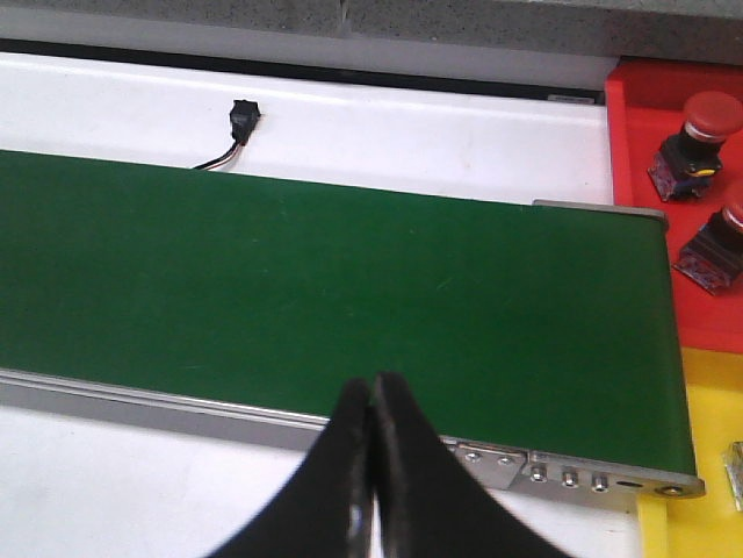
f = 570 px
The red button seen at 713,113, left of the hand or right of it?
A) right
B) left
A
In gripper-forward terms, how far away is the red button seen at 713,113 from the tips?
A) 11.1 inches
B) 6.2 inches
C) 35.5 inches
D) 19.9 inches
A
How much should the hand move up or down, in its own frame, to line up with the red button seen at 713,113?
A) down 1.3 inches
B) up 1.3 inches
B
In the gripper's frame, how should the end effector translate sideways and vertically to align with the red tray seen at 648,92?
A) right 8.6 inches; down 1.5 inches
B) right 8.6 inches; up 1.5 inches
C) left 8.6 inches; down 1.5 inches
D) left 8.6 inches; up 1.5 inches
B
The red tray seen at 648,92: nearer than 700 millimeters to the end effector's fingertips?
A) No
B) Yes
B
